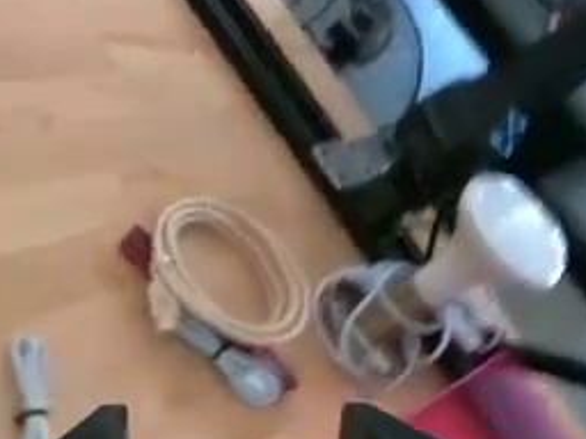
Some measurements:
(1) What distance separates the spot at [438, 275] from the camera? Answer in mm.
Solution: approximately 602 mm
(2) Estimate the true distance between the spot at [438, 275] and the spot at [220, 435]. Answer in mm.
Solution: approximately 218 mm
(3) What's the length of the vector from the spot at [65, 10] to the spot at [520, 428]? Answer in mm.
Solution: approximately 546 mm
